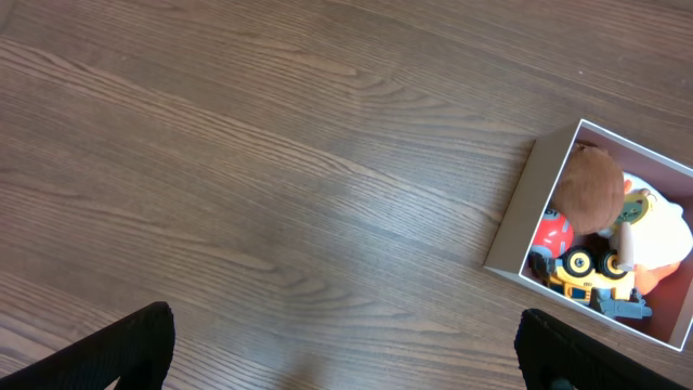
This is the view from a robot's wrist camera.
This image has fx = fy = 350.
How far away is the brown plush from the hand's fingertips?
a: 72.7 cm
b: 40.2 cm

b

